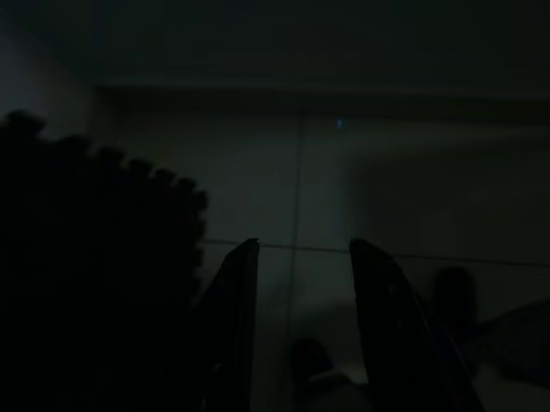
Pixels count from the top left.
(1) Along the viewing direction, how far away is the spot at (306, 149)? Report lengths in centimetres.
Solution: Approximately 70.0 centimetres.
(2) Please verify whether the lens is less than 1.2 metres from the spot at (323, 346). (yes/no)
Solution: Yes.
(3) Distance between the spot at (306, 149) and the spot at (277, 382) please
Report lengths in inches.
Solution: Approximately 16.6 inches.
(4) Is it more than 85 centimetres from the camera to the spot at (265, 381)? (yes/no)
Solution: No.
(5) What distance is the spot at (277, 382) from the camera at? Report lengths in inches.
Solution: Approximately 23.4 inches.
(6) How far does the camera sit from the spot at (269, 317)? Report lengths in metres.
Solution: Approximately 0.618 metres.
